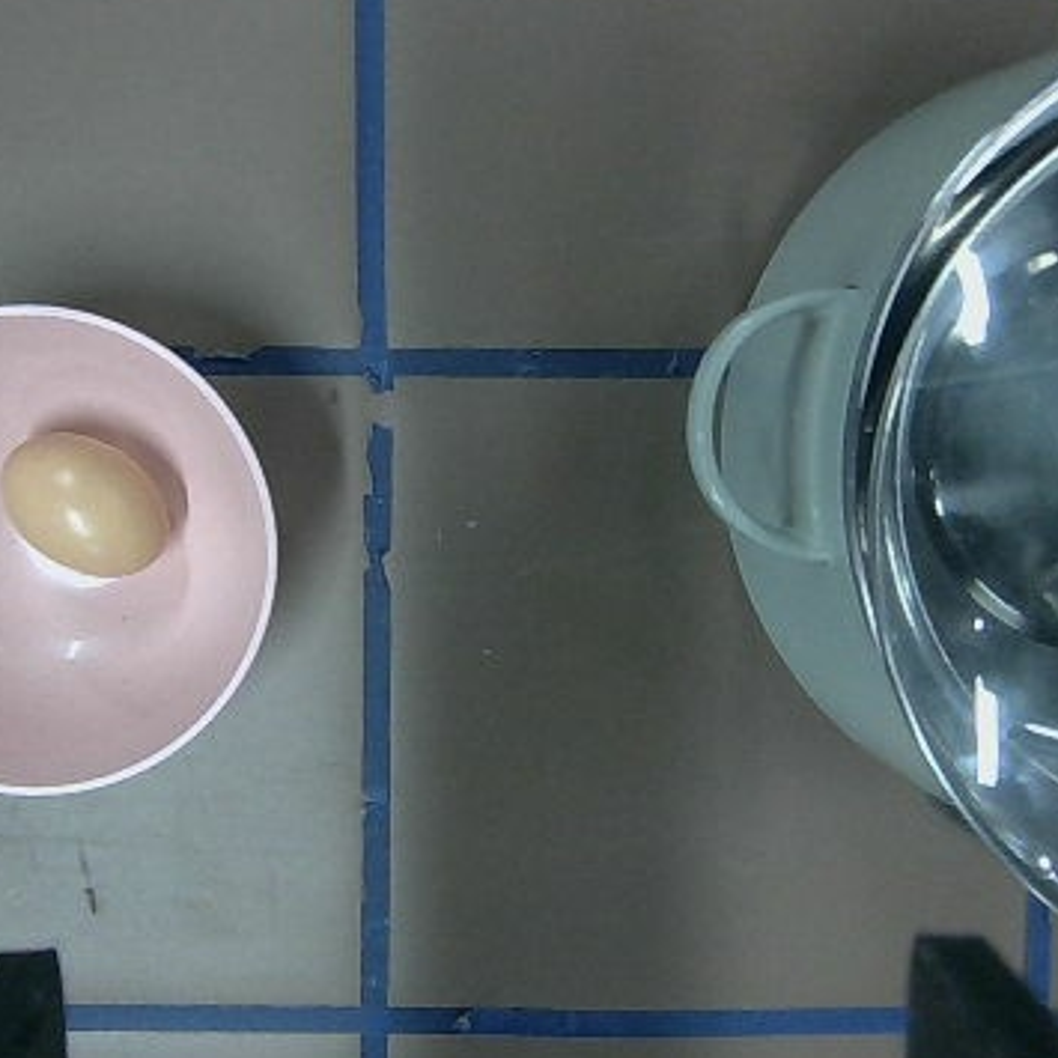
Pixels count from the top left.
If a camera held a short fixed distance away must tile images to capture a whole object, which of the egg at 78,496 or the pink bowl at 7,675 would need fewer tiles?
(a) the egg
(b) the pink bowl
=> a
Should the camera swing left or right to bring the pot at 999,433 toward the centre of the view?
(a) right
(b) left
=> a
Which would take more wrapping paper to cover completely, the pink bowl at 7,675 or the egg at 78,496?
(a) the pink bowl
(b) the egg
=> a
